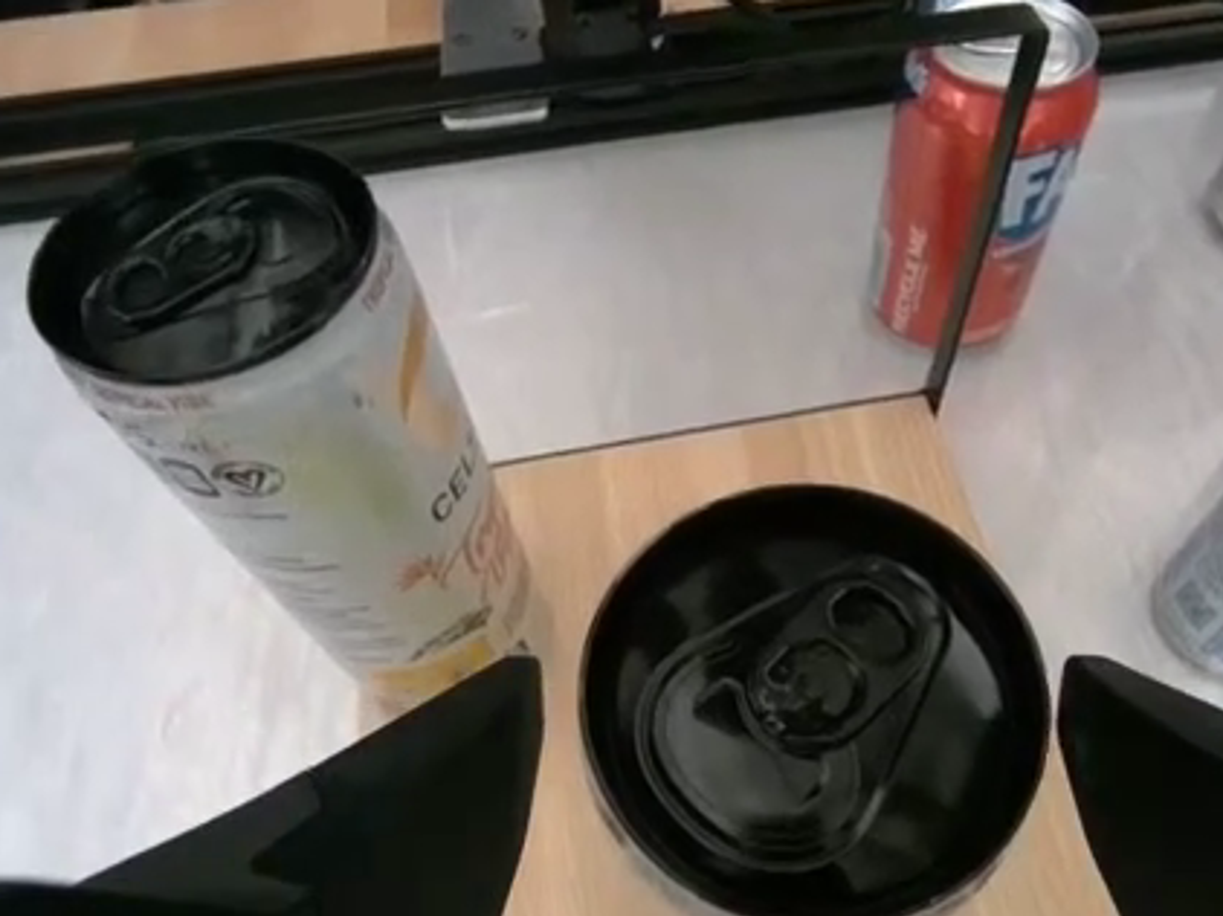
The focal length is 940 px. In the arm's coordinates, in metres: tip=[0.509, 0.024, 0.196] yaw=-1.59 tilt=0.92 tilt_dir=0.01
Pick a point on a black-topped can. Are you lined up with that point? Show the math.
Black-topped can: at (807, 723)
Where the gripper would land if lowered straight down: (794, 696)
Error right in the picture ~ 0.002 m
Error up in the picture ~ -0.004 m
Picture right, in the arm's axes = (cos(yaw), sin(yaw)) = (cos(-1.59), sin(-1.59)) = (-0.019, -1.000)
Picture up, in the arm's axes = (-sin(yaw), cos(yaw)) = (1.000, -0.019)
Move = error right * picture right + error up * picture up = 0.002 * (-0.019, -1.000) + (-0.004) * (1.000, -0.019) = (-0.004, -0.002) m
Target = tip + move = (0.509, 0.024) + (-0.004, -0.002) = (0.505, 0.022) m
Length of the move = sqrt((-0.004)**2 + (-0.002)**2) = 0.004 m
Lined up (within 0.02 m)? 0.004 < 0.02, so yes
